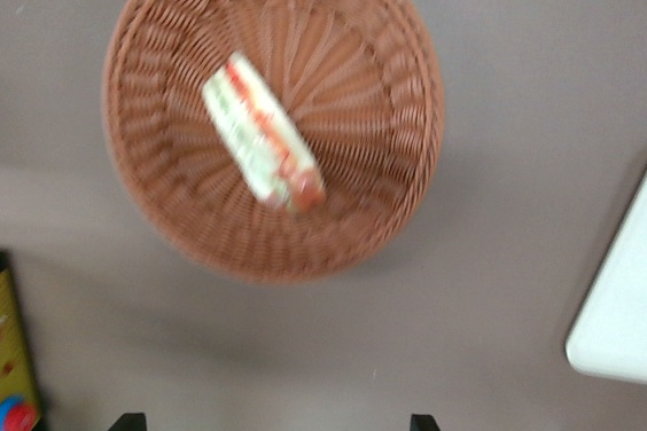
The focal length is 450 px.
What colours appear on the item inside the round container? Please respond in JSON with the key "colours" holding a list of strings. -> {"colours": ["white", "red", "green"]}
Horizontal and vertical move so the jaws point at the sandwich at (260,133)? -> left 1.1 inches, up 5.2 inches
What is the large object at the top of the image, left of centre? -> It is a brown woven basket.
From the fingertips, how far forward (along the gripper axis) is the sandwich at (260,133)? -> around 8.1 inches
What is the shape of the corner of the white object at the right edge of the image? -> Rounded.
